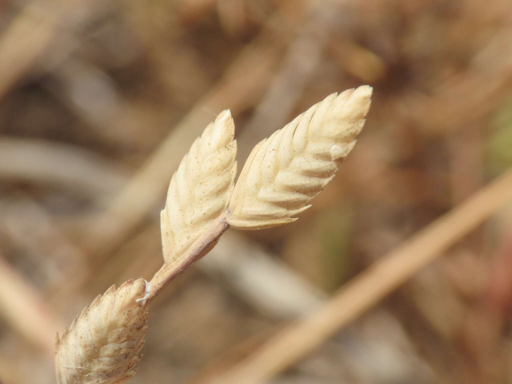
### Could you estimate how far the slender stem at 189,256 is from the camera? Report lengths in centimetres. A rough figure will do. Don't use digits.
four centimetres

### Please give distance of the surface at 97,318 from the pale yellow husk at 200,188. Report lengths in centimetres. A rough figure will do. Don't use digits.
one centimetre

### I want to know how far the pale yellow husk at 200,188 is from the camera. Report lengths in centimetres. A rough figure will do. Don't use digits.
four centimetres

